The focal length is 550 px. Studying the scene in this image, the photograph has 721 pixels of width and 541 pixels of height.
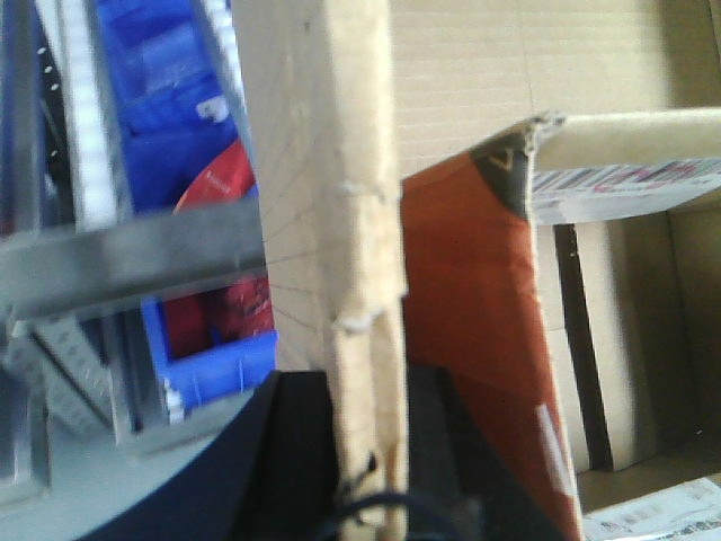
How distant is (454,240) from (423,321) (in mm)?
38

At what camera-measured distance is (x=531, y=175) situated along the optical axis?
11.8 cm

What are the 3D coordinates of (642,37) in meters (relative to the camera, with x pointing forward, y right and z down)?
(0.320, 0.168, -0.119)

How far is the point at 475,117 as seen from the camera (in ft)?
0.946

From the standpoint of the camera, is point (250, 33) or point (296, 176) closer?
point (296, 176)

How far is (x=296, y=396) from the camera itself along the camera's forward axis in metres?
0.094

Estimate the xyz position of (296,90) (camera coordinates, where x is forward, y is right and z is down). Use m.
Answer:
(0.093, -0.009, -0.026)

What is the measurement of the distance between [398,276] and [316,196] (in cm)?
1.9

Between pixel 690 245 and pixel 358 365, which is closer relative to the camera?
pixel 358 365

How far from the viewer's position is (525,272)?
114 millimetres

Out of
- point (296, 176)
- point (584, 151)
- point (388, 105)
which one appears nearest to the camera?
point (388, 105)

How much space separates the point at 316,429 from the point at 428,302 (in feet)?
0.242

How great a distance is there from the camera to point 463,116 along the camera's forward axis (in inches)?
11.33

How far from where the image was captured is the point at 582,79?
1.013ft

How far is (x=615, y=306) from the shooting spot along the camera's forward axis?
0.301m

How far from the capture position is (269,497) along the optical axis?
0.240 feet

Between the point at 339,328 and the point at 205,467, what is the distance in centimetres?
2.6

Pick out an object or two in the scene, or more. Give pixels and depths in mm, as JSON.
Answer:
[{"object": "open box", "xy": [321, 169], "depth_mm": 81}]
